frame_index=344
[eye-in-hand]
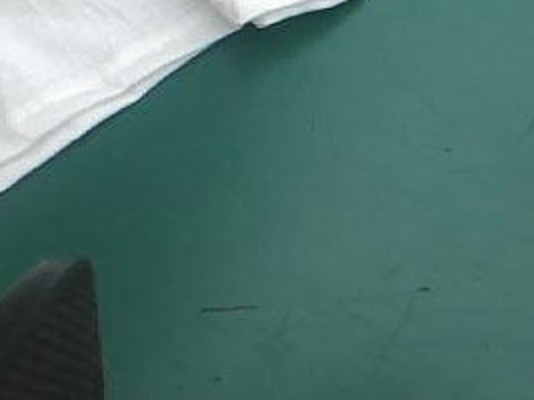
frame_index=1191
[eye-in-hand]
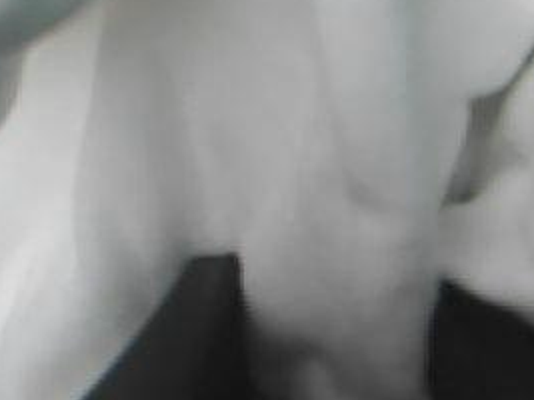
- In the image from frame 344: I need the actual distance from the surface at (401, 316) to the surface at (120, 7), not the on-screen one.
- The 3D distance between the surface at (401, 316) and the surface at (120, 7) comes to 17.1 centimetres.
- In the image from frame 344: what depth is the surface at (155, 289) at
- The surface at (155, 289) is at a depth of 39.0 centimetres.
